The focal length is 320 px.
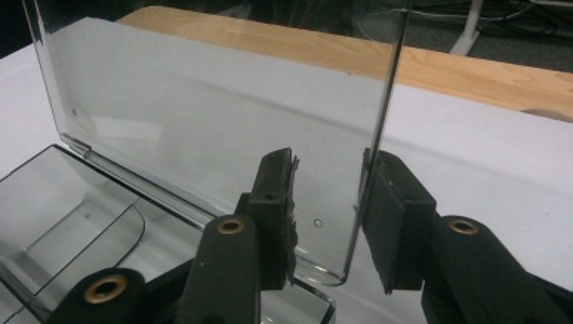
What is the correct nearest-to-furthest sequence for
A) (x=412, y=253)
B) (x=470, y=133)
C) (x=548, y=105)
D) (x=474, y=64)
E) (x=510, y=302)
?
(x=510, y=302) → (x=412, y=253) → (x=470, y=133) → (x=548, y=105) → (x=474, y=64)

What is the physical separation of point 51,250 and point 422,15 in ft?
6.162

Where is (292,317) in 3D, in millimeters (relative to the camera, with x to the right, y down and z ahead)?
(3, 67, 139)

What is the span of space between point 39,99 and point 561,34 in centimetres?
185.7

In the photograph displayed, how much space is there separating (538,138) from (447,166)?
0.214ft

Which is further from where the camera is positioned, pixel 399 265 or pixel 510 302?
pixel 399 265

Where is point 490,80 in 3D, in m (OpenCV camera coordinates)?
(0.180, -0.072, 0.276)

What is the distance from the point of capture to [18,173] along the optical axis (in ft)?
0.574

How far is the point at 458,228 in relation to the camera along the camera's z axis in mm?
68

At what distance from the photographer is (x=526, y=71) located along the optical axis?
0.913 ft

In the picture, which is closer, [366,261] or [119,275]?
[119,275]

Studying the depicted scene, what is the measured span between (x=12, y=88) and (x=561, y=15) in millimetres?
2025

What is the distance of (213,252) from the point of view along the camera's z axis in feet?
0.202

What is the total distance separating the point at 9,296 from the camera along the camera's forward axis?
0.173 meters

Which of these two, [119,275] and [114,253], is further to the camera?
[114,253]

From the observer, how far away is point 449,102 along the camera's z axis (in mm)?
233

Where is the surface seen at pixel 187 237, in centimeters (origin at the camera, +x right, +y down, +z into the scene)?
(-5.5, 4.2, 18.1)

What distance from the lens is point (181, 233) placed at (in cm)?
18.4

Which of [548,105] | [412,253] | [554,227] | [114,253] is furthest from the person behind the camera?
[548,105]

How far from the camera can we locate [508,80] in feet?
0.895

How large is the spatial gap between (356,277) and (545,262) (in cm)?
8.9

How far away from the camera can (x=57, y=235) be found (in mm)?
198

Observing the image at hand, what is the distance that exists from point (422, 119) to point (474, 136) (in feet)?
0.116
